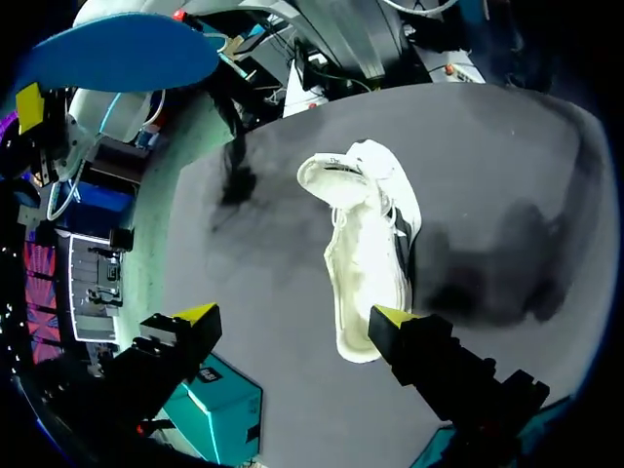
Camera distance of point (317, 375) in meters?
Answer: 0.29 m
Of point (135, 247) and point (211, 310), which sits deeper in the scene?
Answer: point (135, 247)
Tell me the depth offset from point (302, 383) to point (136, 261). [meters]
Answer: 3.10 m
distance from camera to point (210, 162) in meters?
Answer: 0.60 m
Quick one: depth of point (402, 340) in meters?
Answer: 0.07 m
